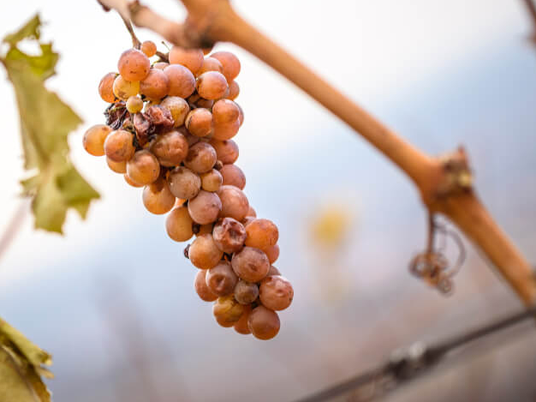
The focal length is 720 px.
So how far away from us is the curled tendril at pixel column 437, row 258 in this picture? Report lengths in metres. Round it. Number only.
0.37
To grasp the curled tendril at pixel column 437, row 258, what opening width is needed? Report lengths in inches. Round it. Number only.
1
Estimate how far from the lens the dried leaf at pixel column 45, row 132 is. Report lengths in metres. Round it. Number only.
0.30
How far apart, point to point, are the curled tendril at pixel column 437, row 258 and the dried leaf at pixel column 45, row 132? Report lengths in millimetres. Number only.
214
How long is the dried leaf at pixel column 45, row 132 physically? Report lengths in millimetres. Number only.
88
